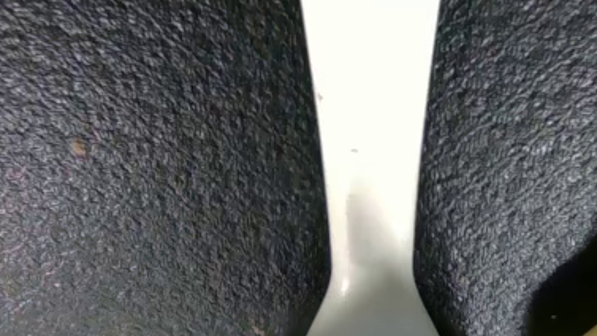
Question: Estimate how far from the lens the surface at <102, 91> is.
Answer: 74 millimetres

Question: Camera distance of the surface at <287, 164>?
Answer: 75 millimetres

Question: What's the 3D distance the surface at <547, 75> to the surface at <266, 118>?
Answer: 38 millimetres

Question: Can you tell me whether the surface at <429, 298> or the surface at <490, 8> is closer to the camera?
Answer: The surface at <490, 8>

Question: Looking at this photo, what's the depth of the surface at <13, 29>?
Answer: 72 millimetres

